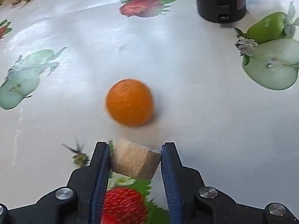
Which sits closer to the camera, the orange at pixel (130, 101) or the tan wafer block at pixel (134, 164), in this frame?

The tan wafer block

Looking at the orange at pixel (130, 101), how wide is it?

Approximately 0.036 metres

